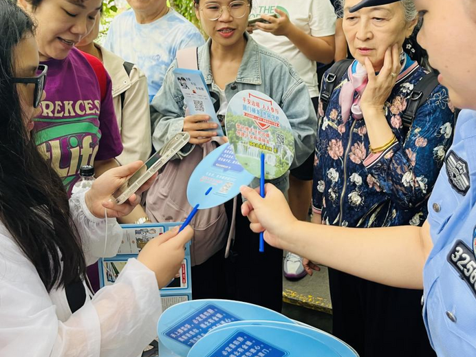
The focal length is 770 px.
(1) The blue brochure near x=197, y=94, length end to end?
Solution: 0.6 ft
